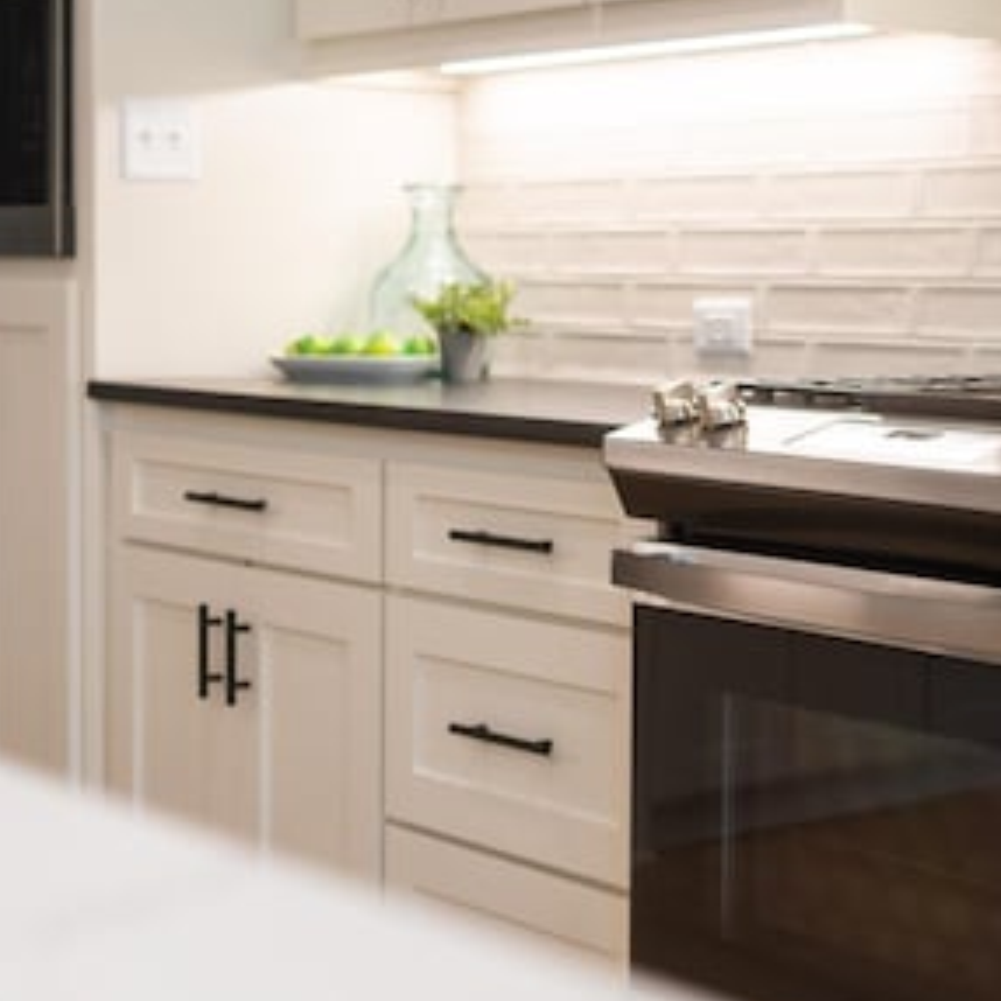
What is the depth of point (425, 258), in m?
3.973
